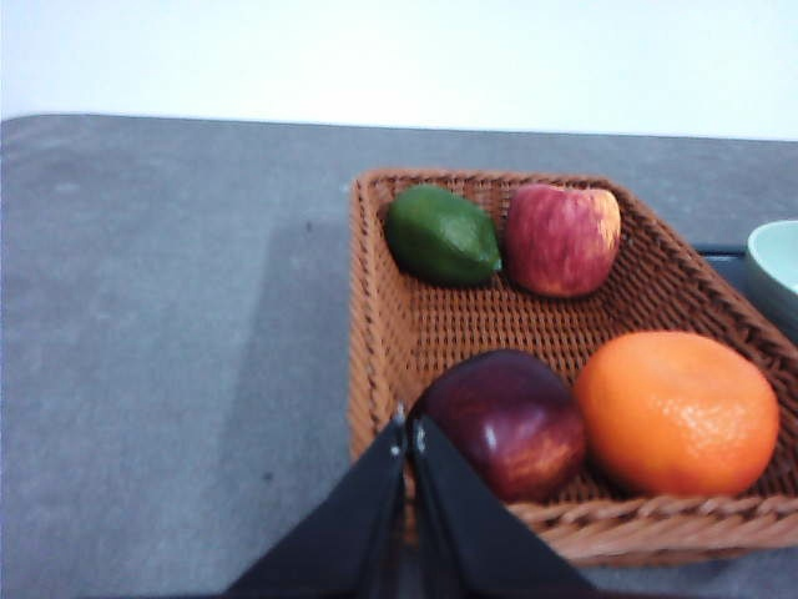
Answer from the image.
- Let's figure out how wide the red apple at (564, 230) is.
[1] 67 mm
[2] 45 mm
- 1
